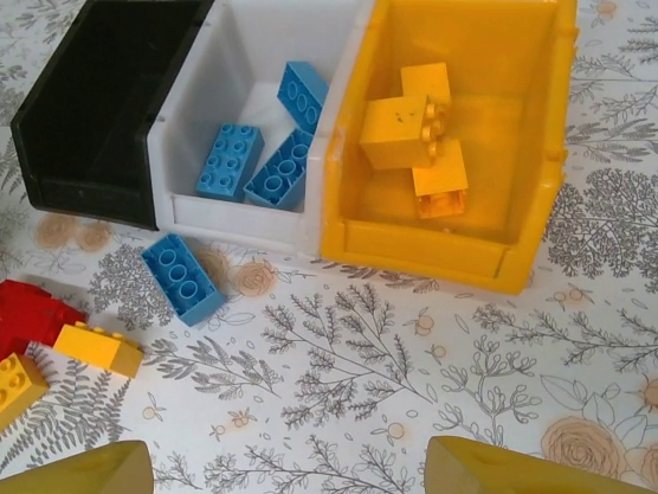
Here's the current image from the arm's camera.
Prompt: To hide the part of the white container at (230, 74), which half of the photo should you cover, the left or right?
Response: left

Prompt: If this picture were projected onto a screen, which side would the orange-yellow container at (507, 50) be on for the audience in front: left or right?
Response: right

